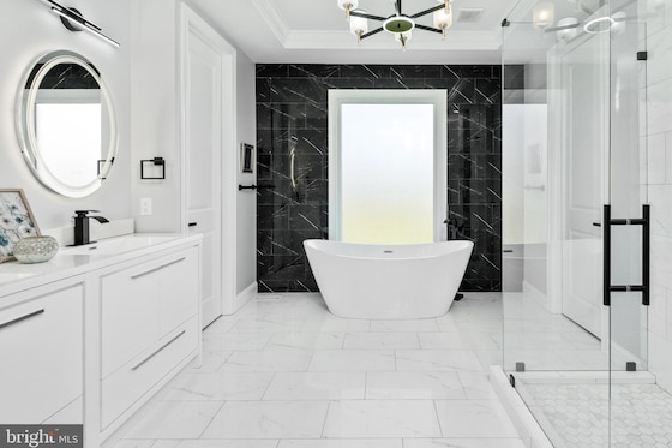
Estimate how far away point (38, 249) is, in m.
1.592
